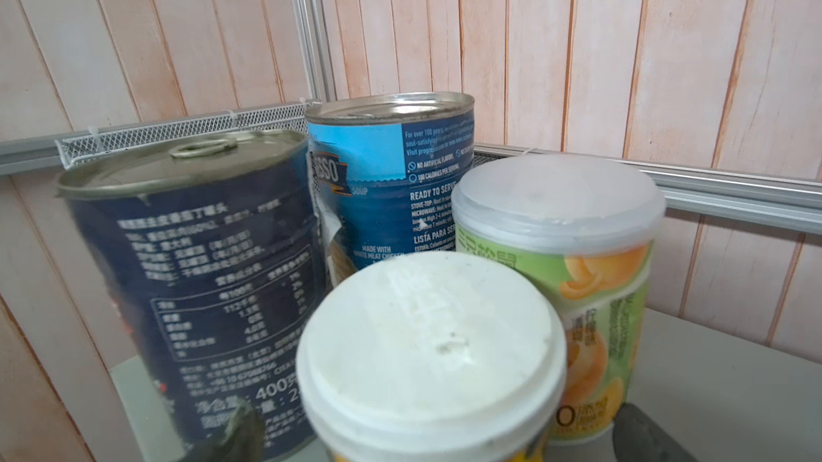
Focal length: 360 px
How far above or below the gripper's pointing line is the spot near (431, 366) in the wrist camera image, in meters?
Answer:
up 0.027
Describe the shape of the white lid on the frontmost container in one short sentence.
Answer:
The white lid is round and flat, like a disc.
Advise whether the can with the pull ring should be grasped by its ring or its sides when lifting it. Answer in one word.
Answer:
Sides
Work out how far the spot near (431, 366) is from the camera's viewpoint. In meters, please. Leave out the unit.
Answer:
0.076
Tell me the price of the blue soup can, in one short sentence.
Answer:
I can't tell the price of the blue soup can from this photo.
